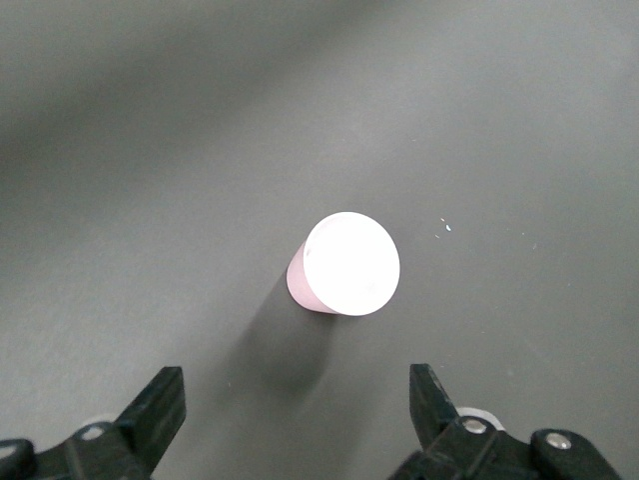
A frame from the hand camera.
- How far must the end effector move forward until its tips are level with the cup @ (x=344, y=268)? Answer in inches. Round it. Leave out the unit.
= 5
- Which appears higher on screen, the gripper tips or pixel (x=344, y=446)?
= the gripper tips
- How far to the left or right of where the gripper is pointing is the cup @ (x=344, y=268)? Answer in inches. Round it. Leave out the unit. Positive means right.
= +1
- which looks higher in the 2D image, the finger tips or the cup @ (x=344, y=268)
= the cup @ (x=344, y=268)
